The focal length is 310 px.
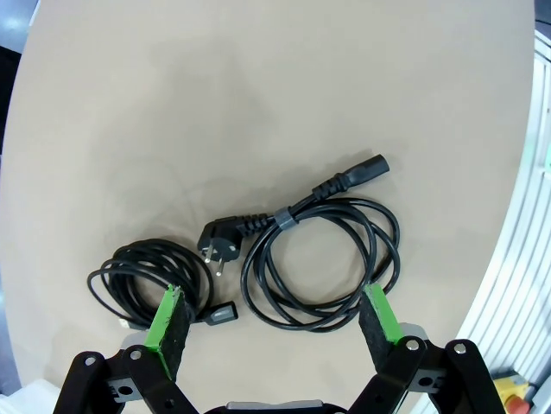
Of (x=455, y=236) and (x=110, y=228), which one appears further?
(x=110, y=228)

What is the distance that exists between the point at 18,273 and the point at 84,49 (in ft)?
1.02

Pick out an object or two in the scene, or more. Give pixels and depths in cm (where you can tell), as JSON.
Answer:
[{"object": "thin coil", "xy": [147, 277], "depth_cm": 25.0}, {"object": "power cord", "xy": [319, 269]}, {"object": "grey band", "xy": [286, 217]}]

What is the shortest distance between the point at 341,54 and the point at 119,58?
21.8 cm

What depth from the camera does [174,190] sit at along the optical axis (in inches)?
11.09

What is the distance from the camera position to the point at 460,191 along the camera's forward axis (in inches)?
9.95

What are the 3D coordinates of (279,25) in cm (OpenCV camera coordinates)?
(0.4, -16.3, 25.0)

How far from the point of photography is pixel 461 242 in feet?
0.85

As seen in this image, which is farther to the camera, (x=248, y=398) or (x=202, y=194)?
(x=248, y=398)

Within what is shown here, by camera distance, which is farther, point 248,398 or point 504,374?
point 504,374

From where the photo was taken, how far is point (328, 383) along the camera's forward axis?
0.29 meters

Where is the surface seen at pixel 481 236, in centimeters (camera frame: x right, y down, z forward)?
(19.8, 2.7, 25.6)

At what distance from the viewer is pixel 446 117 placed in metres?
0.24

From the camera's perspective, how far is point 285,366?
29.7 centimetres

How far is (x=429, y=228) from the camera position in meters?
0.26

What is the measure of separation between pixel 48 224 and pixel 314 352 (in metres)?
0.34

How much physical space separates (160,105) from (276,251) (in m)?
0.17

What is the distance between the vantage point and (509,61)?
22.6cm
